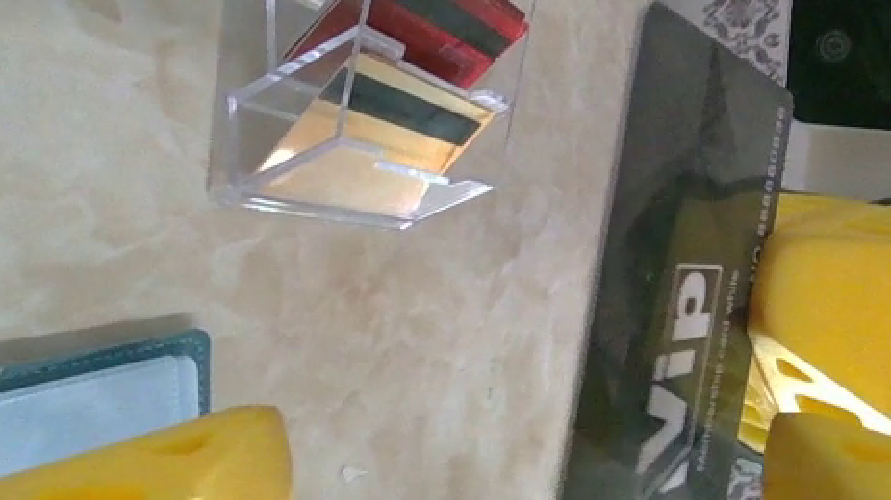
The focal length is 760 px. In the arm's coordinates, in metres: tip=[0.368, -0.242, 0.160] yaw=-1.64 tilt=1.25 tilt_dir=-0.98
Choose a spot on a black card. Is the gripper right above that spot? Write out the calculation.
Black card: pixel (678, 360)
Where the gripper would land: (526, 447)
Offset right in the picture ≈ 0.008 m
Offset up in the picture ≈ 0.011 m
Picture right, in the arm's axes = (cos(yaw), sin(yaw)) = (cos(-1.64), sin(-1.64)) = (-0.069, -0.998)
Picture up, in the arm's axes = (-sin(yaw), cos(yaw)) = (0.998, -0.069)
Move = offset right * picture right + offset up * picture up = 0.008 * (-0.069, -0.998) + 0.011 * (0.998, -0.069) = (0.010, -0.009) m
New position = tip + move = (0.368, -0.242) + (0.010, -0.009) = (0.378, -0.251) m
Distance to move = sqrt(0.010^2 + (-0.009)^2) = 0.013 m
Lined up (within 0.02 m)? 0.013 < 0.02, so yes
